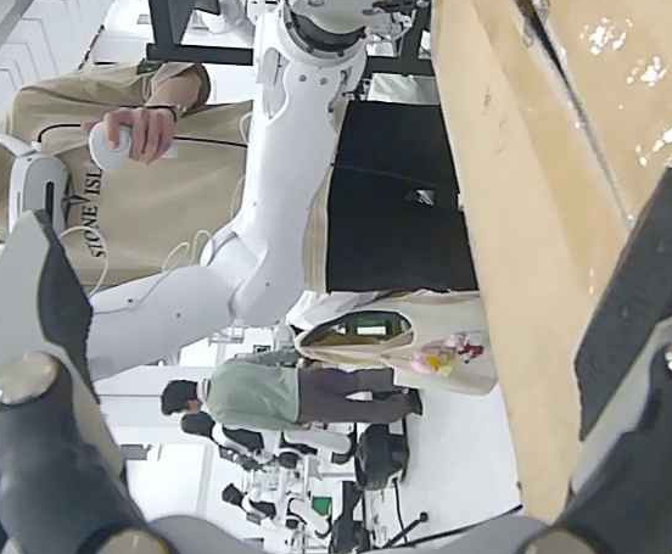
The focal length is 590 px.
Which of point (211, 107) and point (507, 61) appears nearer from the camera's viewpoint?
point (507, 61)

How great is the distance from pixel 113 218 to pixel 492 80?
0.81 metres

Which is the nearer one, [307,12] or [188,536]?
[188,536]

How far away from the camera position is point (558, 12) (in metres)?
0.15

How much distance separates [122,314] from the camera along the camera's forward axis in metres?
0.63

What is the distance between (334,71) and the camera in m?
0.50

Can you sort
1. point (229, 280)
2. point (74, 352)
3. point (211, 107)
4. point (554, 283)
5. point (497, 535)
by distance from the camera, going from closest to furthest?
point (497, 535), point (74, 352), point (554, 283), point (229, 280), point (211, 107)

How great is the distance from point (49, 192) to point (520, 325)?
863 millimetres

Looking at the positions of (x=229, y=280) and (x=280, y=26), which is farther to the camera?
(x=229, y=280)

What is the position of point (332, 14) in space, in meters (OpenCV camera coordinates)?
(-0.004, -0.183, 0.395)

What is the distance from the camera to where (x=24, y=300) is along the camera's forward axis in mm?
96

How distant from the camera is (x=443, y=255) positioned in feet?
2.97

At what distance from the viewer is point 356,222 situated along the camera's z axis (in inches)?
35.53

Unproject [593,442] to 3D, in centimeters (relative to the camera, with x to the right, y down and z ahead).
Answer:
(3.3, 2.1, 7.9)

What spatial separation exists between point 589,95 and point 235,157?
2.661ft

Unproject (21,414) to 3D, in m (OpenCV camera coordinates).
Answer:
(-0.038, 0.016, 0.079)

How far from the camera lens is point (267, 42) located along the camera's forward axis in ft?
1.65

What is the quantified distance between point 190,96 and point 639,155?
2.944ft

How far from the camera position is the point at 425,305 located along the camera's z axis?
1.30m

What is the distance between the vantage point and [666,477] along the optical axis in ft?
0.22

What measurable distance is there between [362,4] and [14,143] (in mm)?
773

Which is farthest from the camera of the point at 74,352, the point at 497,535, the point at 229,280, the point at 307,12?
the point at 229,280

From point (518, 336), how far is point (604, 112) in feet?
0.28
